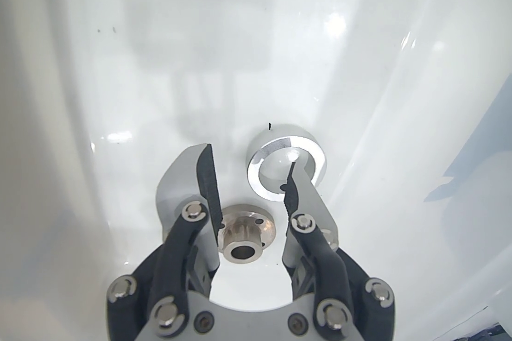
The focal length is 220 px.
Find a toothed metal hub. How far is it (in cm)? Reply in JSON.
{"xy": [242, 240], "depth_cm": 15.9}
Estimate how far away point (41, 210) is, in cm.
12.6
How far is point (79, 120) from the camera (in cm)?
12.2
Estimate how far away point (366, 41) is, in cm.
11.4
